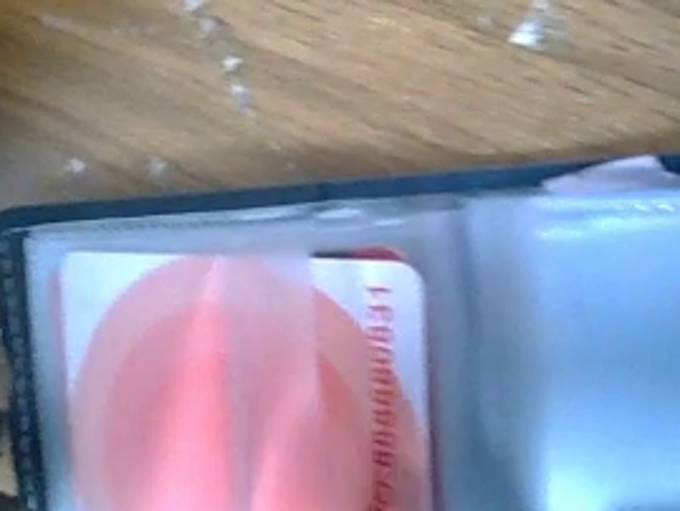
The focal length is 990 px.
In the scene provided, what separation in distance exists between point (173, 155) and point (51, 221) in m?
0.02

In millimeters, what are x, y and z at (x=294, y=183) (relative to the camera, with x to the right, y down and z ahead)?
(-6, -9, 123)

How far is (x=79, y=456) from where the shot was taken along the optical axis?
0.14 metres

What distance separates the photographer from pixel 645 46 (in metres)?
0.10

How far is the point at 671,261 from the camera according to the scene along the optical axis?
0.322 feet

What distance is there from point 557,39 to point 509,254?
0.02 meters

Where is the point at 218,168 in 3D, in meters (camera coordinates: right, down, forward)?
(-0.016, -0.011, 0.129)

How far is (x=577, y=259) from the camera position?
10.3 cm

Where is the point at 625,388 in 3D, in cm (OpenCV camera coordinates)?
(3.0, 1.4, 10.1)

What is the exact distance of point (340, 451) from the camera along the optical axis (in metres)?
0.11

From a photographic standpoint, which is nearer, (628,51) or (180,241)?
(628,51)

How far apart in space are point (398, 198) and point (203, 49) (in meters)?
0.03

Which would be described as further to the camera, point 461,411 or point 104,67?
point 104,67

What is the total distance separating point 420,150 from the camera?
114mm

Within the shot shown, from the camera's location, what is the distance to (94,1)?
137mm

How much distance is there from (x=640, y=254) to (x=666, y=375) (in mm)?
13

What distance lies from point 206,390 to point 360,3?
0.05m

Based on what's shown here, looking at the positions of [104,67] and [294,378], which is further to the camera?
[104,67]

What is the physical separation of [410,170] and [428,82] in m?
0.01

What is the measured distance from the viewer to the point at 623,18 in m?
0.10

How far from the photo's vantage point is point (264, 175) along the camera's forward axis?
0.12 meters
